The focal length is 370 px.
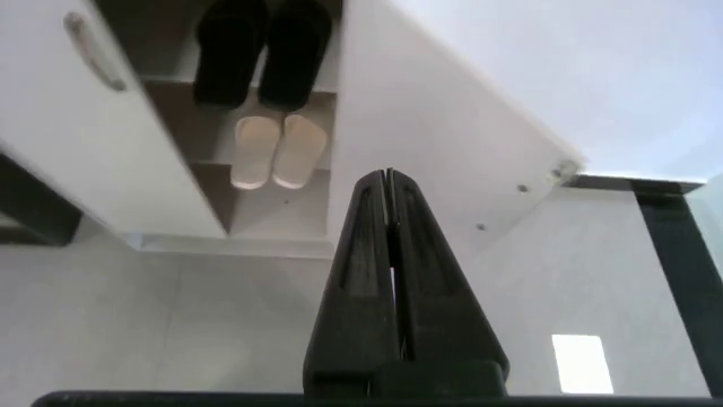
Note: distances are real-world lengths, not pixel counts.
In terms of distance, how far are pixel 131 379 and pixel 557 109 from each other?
3.863 feet

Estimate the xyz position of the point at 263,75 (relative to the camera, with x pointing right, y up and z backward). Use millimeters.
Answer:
(-144, 192, -560)

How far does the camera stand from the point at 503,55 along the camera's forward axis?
69.2cm

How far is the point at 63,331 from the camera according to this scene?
890 millimetres

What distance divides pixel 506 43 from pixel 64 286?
1168mm

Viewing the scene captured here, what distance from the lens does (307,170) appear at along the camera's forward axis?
74.4cm

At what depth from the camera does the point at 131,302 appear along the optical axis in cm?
93.0

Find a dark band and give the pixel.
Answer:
[679, 260]

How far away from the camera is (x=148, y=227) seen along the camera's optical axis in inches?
35.69

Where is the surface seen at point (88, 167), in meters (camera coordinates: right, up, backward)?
(-0.483, 0.060, -0.655)

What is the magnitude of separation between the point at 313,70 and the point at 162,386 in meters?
0.790

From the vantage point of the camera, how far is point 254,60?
570 millimetres

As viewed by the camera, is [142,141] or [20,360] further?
[20,360]

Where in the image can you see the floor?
(171, 315)

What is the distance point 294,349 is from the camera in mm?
915

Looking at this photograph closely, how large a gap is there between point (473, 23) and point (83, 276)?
3.568 feet

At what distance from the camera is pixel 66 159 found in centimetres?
63.0
